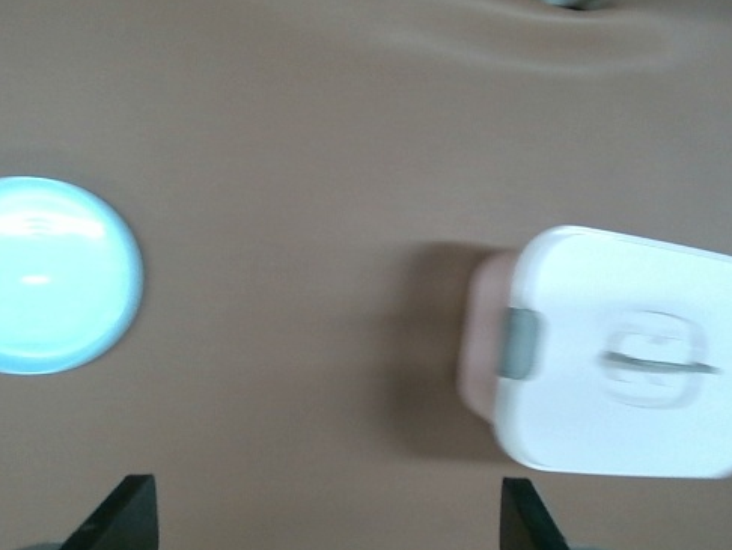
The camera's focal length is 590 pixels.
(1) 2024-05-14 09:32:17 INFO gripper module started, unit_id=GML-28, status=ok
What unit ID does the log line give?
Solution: GML-28
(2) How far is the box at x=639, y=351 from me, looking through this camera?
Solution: Roughly 22.9 in.
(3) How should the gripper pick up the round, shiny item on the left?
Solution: Gently, by its rim
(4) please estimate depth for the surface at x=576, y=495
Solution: Roughly 29.3 in.
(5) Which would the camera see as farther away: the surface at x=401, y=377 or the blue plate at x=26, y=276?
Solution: The surface at x=401, y=377.
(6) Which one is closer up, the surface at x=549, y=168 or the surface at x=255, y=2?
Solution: The surface at x=255, y=2.
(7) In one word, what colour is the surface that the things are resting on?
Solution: Brown
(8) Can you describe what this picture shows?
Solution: A robot gripper's dark fingertips are at the bottom edge, above a brown surface with a light blue round dish on the left and a white-lidded container on the right.
